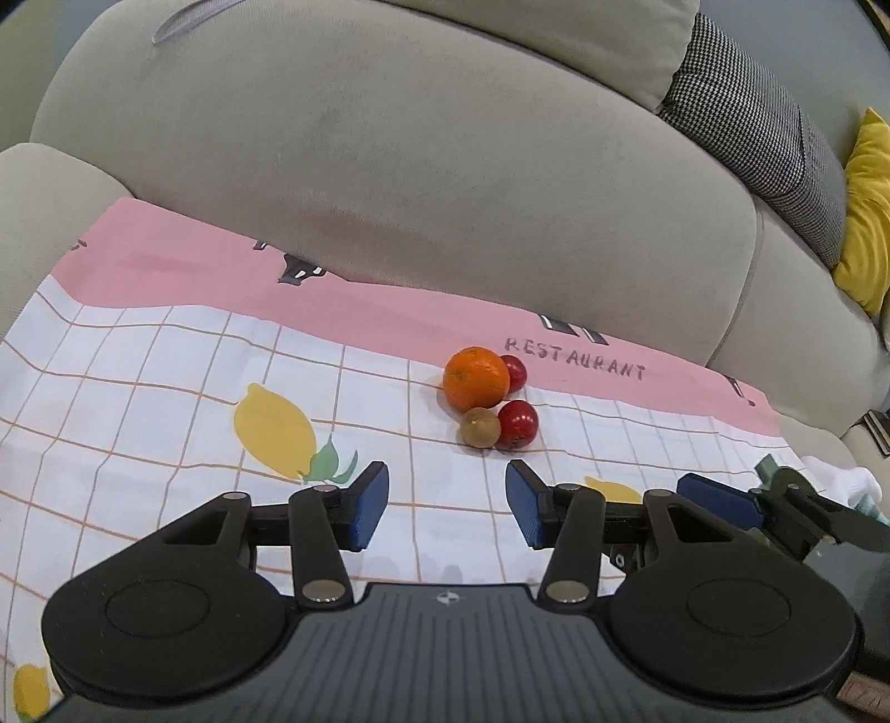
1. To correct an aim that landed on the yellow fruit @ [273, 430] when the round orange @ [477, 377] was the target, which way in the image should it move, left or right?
right
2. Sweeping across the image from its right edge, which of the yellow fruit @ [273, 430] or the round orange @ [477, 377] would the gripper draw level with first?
the round orange
